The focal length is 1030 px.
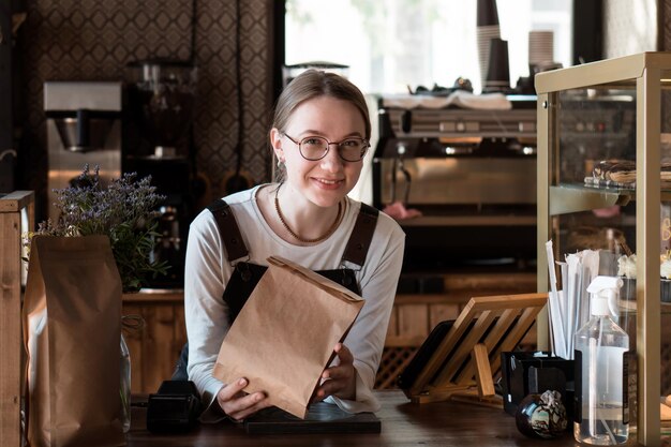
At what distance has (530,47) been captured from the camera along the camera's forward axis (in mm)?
4543

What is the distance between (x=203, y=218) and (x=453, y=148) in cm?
233

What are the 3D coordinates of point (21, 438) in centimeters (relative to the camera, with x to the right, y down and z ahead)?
(-48, 33, 158)

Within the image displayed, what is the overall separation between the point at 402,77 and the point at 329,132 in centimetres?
291

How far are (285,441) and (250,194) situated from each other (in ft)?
2.03

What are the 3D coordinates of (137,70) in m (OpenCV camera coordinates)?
(-0.81, -0.63, 4.24)

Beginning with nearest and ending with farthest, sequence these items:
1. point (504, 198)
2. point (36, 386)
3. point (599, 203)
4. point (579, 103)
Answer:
point (36, 386) < point (599, 203) < point (579, 103) < point (504, 198)

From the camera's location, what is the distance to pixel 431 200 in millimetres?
4270

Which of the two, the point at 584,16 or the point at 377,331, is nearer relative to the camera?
the point at 377,331

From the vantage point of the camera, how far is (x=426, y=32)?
15.6 ft

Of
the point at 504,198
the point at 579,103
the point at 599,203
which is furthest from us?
the point at 504,198

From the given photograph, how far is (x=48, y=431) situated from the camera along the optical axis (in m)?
1.54

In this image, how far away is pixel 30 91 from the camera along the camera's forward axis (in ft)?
14.6

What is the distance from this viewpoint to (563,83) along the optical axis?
1.96 m

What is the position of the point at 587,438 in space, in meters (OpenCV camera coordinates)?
(0.41, 0.35, 1.69)

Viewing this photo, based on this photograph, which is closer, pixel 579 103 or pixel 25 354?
pixel 25 354

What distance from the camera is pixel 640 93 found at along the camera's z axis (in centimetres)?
167

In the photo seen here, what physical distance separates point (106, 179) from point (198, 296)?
2297 millimetres

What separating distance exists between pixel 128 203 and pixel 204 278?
0.87ft

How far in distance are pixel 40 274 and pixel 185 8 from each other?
3.12m

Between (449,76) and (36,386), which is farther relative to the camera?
(449,76)

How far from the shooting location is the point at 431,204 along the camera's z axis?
14.0 ft

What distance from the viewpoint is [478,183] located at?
4.29 meters
